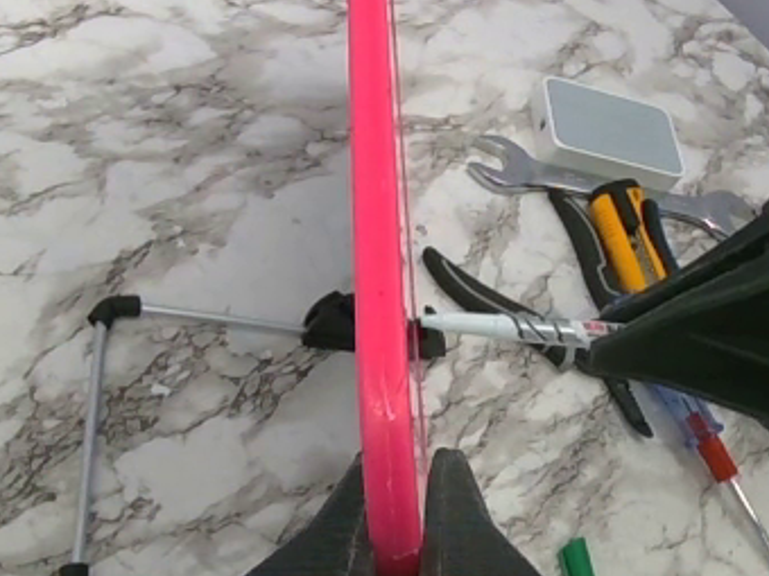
For the wrench and the green marker, which is farther from the camera? the wrench
What is the depth value of the small white box? (in meters) 0.595 m
The small white box length? (in meters) 0.108 m
